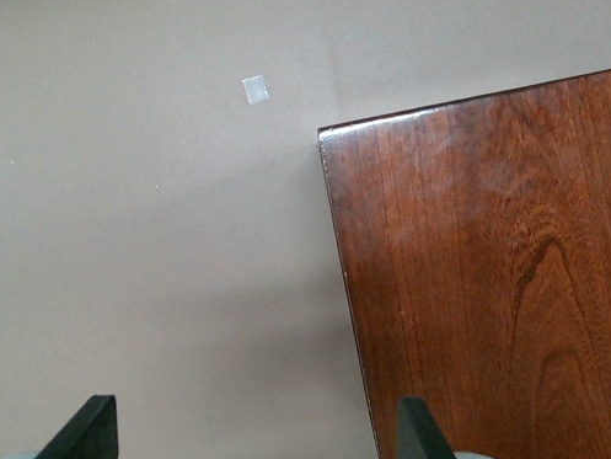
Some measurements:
Depth check: which is nearer the camera, pixel column 416, row 4 or pixel column 418, row 142?
Answer: pixel column 418, row 142
What's the camera's distance to pixel column 137, row 371? I need it in centimeters.
Answer: 59.9
I'm trying to tell which is farther from the camera, pixel column 269, row 335 or pixel column 571, row 359.
Answer: pixel column 269, row 335
Work out how far pixel column 15, row 62 is from the camera's viewpoint. I need it in centimeters.
Answer: 55.4
I need to know: is pixel column 122, row 305 over 100cm from the camera? (yes/no)
Answer: no
Next, the distance between pixel column 137, row 371 and pixel column 416, row 4. I need it in centimeters.
Answer: 55.5
